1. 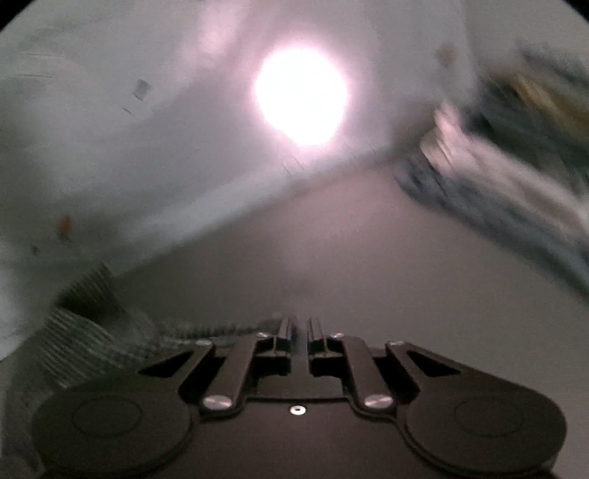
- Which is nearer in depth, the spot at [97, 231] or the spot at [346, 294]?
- The spot at [346, 294] sits closer.
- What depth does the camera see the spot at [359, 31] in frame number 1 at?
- Roughly 31.6 cm from the viewpoint.
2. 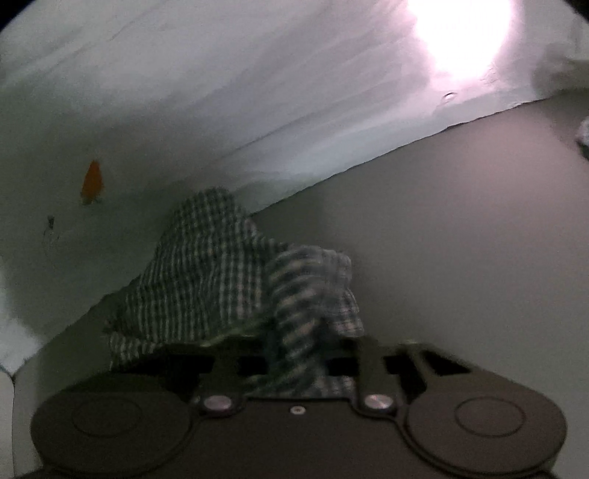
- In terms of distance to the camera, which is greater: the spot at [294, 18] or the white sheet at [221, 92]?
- The white sheet at [221, 92].
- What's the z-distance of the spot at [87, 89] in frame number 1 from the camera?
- The depth is 25.4 cm.
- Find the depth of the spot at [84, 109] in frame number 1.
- The spot at [84, 109] in frame number 1 sits about 26.9 cm away.
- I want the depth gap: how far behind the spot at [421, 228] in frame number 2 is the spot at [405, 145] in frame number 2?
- It's 7.9 cm farther away.
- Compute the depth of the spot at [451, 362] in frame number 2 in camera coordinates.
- The spot at [451, 362] in frame number 2 sits about 6.9 cm away.
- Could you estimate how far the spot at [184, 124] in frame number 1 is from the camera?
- The depth is 34.2 cm.
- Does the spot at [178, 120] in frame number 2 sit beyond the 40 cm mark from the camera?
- No.
